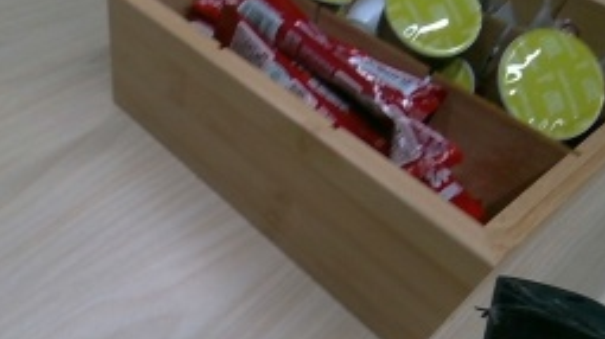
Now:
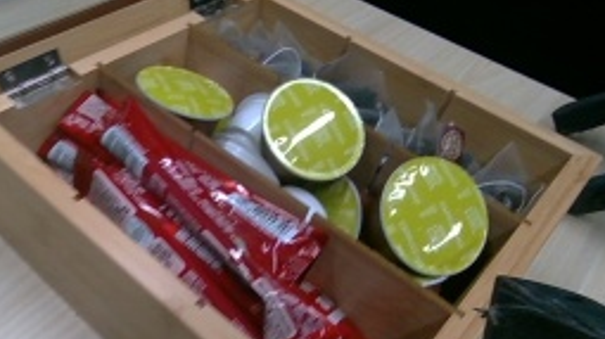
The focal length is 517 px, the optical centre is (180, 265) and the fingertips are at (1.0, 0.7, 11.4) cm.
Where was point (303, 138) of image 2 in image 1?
[423, 17]
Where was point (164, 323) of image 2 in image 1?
[298, 148]
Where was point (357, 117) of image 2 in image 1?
[475, 1]
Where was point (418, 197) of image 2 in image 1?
[537, 64]
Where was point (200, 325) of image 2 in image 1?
[335, 142]
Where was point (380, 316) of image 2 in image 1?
[491, 172]
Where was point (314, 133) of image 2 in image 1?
[433, 13]
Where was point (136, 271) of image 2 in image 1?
[275, 101]
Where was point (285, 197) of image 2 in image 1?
[407, 62]
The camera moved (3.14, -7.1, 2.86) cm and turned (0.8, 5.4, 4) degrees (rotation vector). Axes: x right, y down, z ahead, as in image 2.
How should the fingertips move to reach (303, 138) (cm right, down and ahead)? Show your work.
Same point in image 1: (423, 17)
Lens distortion: small
Without the rotation = (423, 17) rotated by (-0.8, -5.4, -4) degrees = (348, 21)
Disparity in y = 21 - 138 = -117 px
Pixels from centre = 21 - 265 = -244 px
Depth = (focal length * move down - pixels from centre * move ahead) / disparity = (517 * (-7.1) - (-244) * 2.86) / (-117) = (-3670.7 - (-697.84)) / (-117) = -2972.86 / (-117) = 25.4 cm
Right of the camera = (x - centre x) * depth / focal length = (303 - 180) * 25.4 / 517 = 6.0 cm
Down from the camera = (y - centre y) * depth / focal length = (138 - 265) * 25.4 / 517 = -6.2 cm
From the fingertips = (right, down, depth) - fingertips = (6.0, -6.2, 25.4) - (1.0, 0.7, 11.4) = (5.0, -6.9, 14.0) cm
Between the fingers? no
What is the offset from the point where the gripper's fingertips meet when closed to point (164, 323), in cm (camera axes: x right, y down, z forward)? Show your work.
Same point in image 1: (298, 148)
Lens distortion: small
Without the rotation = (298, 148) rotated by (-0.8, -5.4, -4) degrees = (239, 151)
Disparity in y = 151 - 323 = -172 px
Pixels from centre = 151 - 265 = -114 px
Depth = (focal length * move down - pixels from centre * move ahead) / disparity = (517 * (-7.1) - (-114) * 2.86) / (-172) = (-3670.7 - (-326.04)) / (-172) = -3344.66 / (-172) = 19.4 cm
Right of the camera = (x - centre x) * depth / focal length = (164 - 180) * 19.4 / 517 = -0.6 cm
Down from the camera = (y - centre y) * depth / focal length = (323 - 265) * 19.4 / 517 = 2.2 cm
From the fingertips = (right, down, depth) - fingertips = (-0.6, 2.2, 19.4) - (1.0, 0.7, 11.4) = (-1.6, 1.5, 8.0) cm
Between the fingers? no
